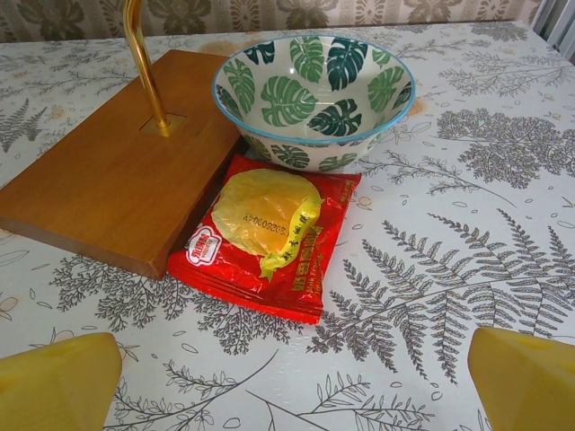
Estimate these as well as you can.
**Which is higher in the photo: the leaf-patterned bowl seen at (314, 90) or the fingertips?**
the leaf-patterned bowl seen at (314, 90)

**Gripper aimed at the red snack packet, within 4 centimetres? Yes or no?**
yes

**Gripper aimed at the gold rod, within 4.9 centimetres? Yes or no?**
no

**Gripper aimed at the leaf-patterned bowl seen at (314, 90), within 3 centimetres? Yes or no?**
no

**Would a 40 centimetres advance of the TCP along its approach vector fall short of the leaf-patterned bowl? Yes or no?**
no

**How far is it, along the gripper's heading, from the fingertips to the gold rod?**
approx. 16.5 centimetres

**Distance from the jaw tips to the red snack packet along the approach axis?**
approx. 9.3 centimetres

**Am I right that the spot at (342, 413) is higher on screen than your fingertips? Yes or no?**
no

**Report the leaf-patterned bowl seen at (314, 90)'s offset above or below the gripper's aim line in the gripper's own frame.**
4.5 centimetres up

